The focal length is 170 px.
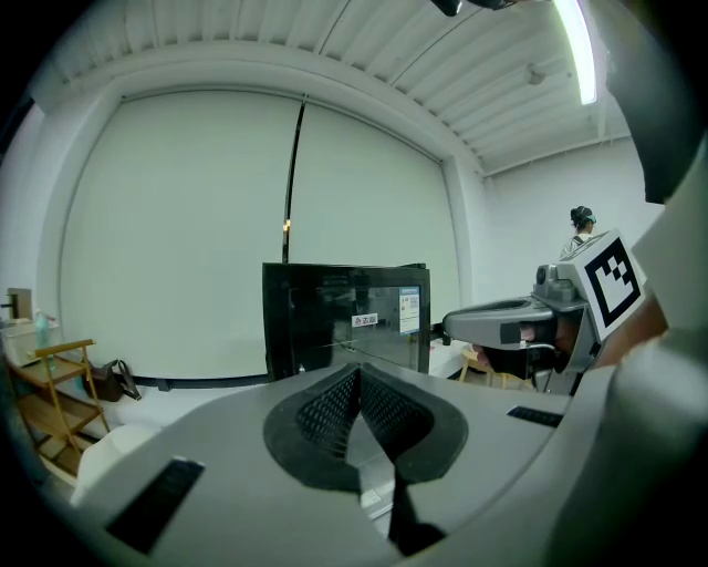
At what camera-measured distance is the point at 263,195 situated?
0.849 metres

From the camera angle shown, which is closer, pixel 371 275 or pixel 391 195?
pixel 371 275

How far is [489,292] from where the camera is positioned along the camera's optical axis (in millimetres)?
1779

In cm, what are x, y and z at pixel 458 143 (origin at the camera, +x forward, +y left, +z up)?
(156.9, -133.3, 179.1)

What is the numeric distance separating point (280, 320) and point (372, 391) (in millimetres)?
202

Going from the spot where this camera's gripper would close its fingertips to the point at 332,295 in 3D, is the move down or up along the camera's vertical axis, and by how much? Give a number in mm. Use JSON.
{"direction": "up", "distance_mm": 31}

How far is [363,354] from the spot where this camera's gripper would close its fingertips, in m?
0.224

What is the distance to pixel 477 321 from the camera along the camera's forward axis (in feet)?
0.448

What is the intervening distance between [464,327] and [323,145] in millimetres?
1436

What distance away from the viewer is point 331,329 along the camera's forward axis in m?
0.285

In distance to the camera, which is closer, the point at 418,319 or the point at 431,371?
the point at 418,319

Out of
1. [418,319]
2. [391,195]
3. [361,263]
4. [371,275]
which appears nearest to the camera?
[371,275]

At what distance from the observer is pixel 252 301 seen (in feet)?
2.720

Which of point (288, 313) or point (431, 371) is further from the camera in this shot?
point (431, 371)

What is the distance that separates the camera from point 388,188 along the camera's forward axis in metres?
1.301

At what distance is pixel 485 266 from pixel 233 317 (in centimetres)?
246.2

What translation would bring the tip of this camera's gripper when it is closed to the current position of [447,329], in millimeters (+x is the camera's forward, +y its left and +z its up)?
(54, -92, 2)

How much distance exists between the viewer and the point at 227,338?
752 mm

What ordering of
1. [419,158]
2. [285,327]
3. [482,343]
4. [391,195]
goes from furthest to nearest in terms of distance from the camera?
[419,158] → [391,195] → [285,327] → [482,343]

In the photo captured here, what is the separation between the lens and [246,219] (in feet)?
2.648

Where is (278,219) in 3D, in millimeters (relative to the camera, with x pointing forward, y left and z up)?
(899, 451, 369)

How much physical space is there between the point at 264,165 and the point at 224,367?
3.981 ft

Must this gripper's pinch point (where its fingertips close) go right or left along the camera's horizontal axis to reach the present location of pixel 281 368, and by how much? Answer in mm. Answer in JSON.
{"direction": "left", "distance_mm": 128}

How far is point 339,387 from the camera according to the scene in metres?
0.083

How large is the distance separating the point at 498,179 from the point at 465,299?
6.692 feet

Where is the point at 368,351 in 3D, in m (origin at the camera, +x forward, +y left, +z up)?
(0.322, -0.028, -0.140)

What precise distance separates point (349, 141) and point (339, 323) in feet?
4.928
